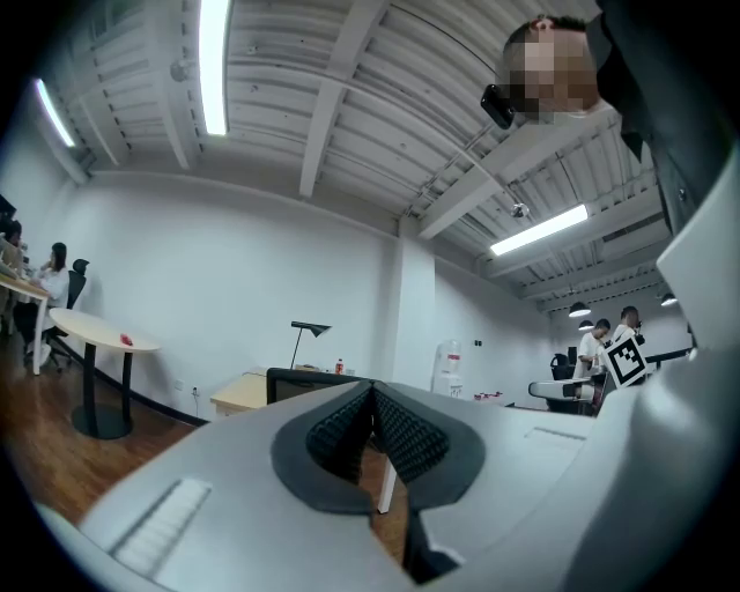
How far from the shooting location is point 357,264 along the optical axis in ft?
6.906

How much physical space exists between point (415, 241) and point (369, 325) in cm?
129.7

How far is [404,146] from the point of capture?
1455mm

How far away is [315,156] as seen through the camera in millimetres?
1375

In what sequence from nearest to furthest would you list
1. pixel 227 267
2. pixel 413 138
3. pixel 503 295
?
pixel 413 138 → pixel 227 267 → pixel 503 295

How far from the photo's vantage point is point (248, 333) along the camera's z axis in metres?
1.477

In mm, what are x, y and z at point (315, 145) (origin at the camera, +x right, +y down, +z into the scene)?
(-498, -1377, 1256)

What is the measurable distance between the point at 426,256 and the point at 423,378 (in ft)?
5.172

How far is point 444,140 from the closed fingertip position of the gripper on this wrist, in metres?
1.652

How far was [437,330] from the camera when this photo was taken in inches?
93.75

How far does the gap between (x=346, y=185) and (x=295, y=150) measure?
0.759m

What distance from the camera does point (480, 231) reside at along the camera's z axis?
2353 mm

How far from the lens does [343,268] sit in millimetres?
2016

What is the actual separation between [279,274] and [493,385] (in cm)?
398.7

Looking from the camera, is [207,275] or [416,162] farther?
[416,162]

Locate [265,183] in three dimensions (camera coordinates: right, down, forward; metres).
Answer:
(-1.264, -1.364, 1.706)

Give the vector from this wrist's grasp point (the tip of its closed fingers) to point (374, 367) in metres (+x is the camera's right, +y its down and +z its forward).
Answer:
(0.044, 0.778, 1.805)

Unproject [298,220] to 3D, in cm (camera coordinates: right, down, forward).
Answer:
(-84.6, -90.1, 190.3)

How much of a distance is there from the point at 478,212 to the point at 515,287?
290.2 centimetres

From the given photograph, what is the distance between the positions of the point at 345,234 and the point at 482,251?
2545 mm

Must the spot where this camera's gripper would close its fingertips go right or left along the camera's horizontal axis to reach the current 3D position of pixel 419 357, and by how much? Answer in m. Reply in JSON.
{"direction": "right", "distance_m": 0.561}

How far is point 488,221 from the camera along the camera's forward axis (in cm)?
217.2

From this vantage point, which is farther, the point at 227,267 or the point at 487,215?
the point at 487,215

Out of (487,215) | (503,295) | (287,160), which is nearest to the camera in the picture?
(287,160)

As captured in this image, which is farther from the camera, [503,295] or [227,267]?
[503,295]

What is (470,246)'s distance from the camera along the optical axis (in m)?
2.837

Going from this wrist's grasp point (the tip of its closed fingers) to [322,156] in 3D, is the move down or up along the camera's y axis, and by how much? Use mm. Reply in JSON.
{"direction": "up", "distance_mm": 1491}
